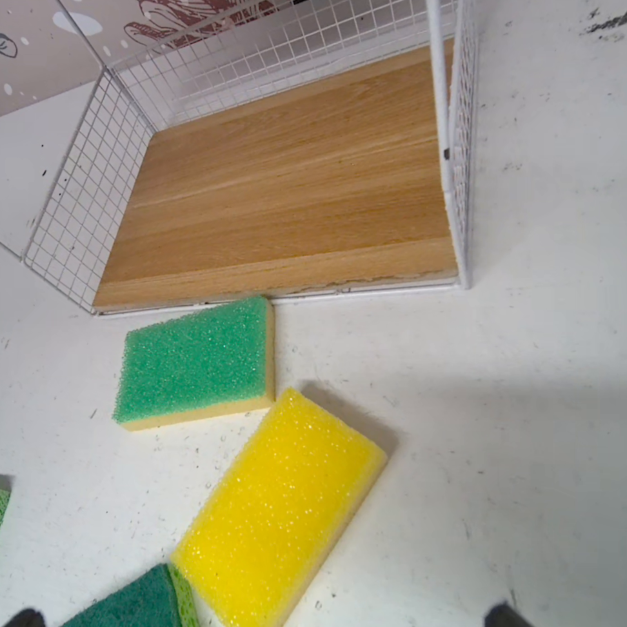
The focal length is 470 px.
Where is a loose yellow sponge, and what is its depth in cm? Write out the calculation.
Pixel: (281, 516)
Edge pixels: (213, 611), (341, 420)
Size in the image = √((341 − 213)² + (611 − 420)²) = 230 px
Physical size ≈ 11.4 cm
Distance = focal length × physical size ÷ size in the image = 470 × 11.4 ÷ 230 = 23.3 cm
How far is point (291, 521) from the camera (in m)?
0.24
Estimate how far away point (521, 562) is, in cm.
20.8
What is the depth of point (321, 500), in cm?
23.9
